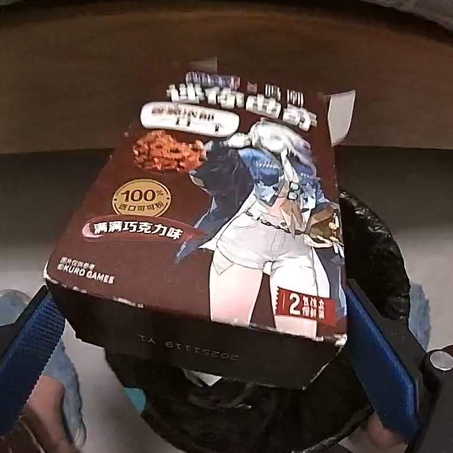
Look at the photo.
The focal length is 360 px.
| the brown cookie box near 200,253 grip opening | 0.087 meters. |
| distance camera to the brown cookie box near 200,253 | 0.106 meters. |
